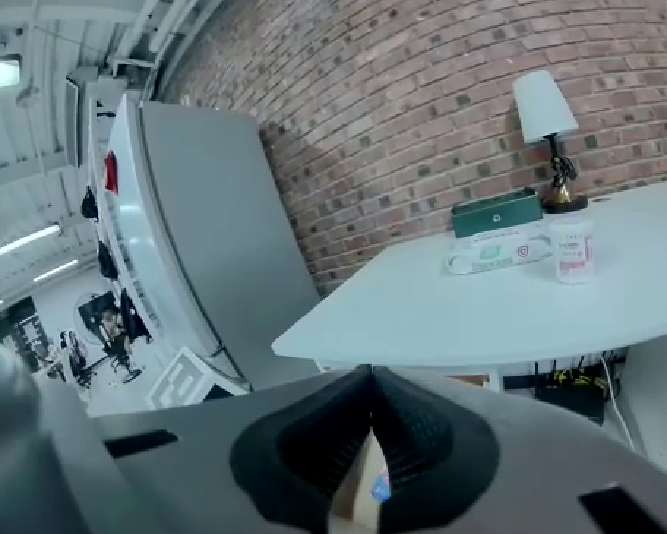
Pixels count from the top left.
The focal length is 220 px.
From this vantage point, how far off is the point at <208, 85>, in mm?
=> 1110 millimeters
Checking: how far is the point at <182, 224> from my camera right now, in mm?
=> 644 millimeters
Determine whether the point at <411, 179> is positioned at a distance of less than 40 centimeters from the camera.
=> no
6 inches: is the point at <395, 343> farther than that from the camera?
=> yes
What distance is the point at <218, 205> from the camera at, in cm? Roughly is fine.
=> 76 centimeters
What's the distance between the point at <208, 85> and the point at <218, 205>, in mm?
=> 1086 millimeters
